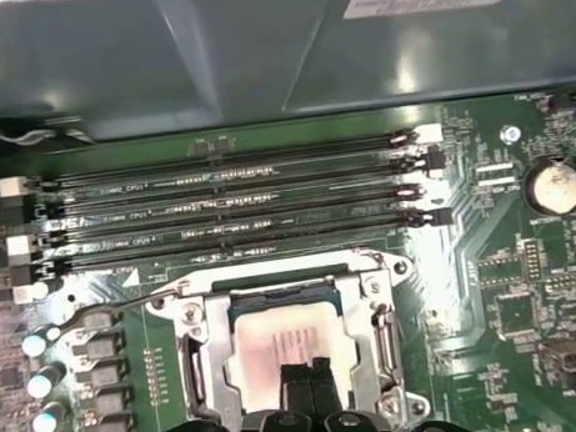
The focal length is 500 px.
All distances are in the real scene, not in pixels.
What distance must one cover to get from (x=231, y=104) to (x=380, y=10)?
75 mm

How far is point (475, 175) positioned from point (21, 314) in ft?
0.600

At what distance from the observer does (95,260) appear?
0.608 feet

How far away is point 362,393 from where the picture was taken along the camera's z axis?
19.0 centimetres

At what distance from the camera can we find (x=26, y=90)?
0.120 metres

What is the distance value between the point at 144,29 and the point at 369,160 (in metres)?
0.120

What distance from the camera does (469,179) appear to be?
19.8 cm

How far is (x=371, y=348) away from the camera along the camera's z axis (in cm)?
19.0

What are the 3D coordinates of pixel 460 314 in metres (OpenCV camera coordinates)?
(0.068, 0.039, 0.200)

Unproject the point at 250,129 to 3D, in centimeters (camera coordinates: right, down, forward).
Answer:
(-1.4, -3.3, 18.9)

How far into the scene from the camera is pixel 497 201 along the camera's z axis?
0.655 feet

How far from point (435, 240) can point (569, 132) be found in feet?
0.234

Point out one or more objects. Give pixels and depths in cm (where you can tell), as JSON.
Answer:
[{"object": "cpu cover", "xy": [384, 340], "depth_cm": 19.1}, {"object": "capacitors", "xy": [45, 387], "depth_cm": 17.8}, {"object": "wire lever", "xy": [120, 305]}]

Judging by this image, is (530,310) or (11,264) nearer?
(11,264)

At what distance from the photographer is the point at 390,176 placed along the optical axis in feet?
0.627

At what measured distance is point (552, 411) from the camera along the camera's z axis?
8.07 inches

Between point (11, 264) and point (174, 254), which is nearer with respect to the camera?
point (11, 264)
